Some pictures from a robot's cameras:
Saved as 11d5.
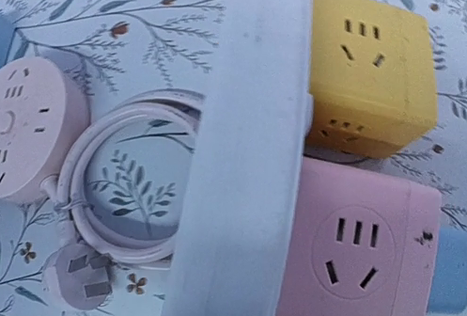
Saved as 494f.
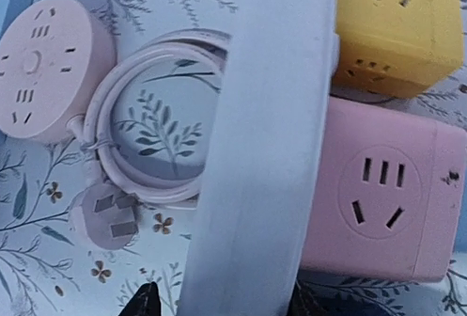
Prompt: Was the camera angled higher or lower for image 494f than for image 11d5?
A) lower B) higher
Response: A

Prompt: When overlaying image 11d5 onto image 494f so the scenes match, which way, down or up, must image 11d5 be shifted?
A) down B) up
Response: B

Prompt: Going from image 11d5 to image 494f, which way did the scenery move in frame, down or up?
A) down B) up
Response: B

